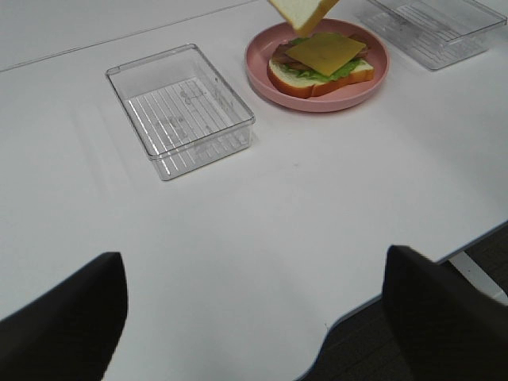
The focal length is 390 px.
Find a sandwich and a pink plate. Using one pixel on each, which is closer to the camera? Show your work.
Sandwich: pixel (323, 63), depth ~ 55.3 cm
Pink plate: pixel (262, 47), depth ~ 62.0 cm
Compare the depths: 55.3 < 62.0
Closer to the camera: sandwich
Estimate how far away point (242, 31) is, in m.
0.681
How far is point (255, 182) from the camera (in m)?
0.462
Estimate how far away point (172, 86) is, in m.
0.586
